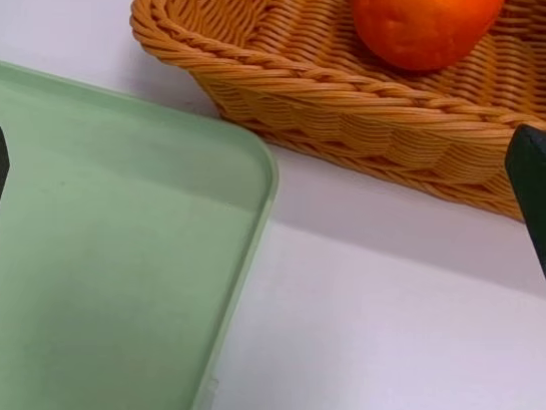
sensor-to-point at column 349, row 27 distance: 15.5 in
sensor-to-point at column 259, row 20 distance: 15.3 in
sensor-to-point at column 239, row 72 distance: 10.2 in
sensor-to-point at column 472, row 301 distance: 12.2 in
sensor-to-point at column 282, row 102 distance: 11.5 in
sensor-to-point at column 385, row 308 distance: 11.9 in
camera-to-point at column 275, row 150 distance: 13.8 in
